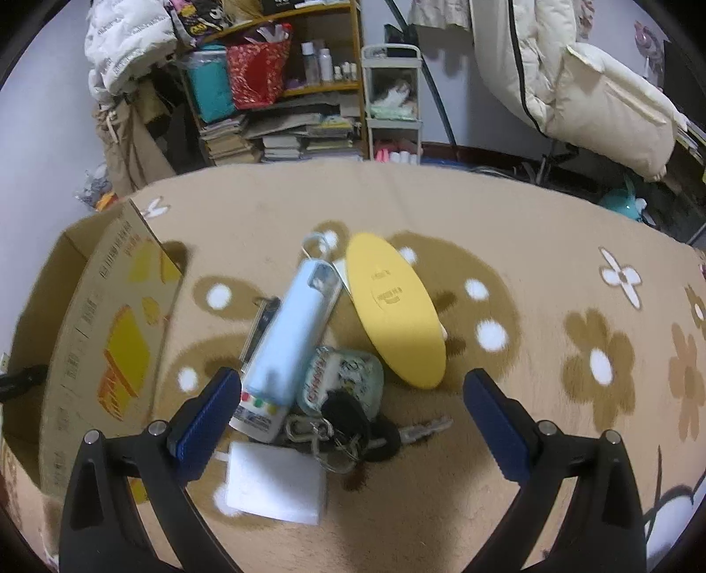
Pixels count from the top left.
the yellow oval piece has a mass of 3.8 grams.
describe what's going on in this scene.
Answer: a gripper with two dark fingers is reaching over a tan surface with a flower pattern, where a few small items sit in a cluster next to a cardboard box. behind it there's a cluttered room with a wooden shelf, a small white rack and a puffy cream-colored item.
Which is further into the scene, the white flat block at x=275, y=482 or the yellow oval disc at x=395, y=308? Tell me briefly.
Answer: The yellow oval disc, by depth.
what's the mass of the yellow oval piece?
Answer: the yellow oval piece has a mass of 3.8 grams.
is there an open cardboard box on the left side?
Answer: yes, there is
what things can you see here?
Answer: cardboard box, light blue cylinder, yellow oval, keys, white block, small greenish container, wooden shelf, white rack, gripper fingers
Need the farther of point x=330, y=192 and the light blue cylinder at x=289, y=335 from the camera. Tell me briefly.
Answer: My answer is point x=330, y=192.
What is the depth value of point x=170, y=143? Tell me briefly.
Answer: I'd estimate 88.4 cm.
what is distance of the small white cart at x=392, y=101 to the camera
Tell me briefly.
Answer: It's 76.2 cm away.
